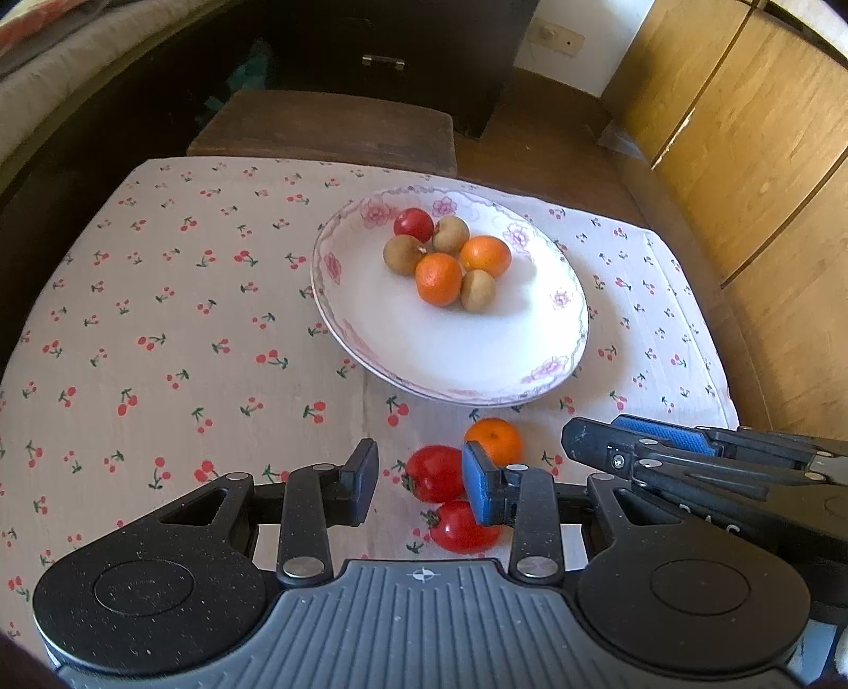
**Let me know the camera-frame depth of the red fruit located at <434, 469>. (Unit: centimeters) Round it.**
19 cm

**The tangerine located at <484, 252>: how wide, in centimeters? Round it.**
4 cm

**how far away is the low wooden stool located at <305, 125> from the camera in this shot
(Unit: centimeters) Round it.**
36 cm

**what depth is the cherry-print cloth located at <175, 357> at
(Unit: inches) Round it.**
8 in

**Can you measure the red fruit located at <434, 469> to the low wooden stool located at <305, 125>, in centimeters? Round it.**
37 cm

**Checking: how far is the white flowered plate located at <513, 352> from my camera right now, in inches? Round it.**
10 in

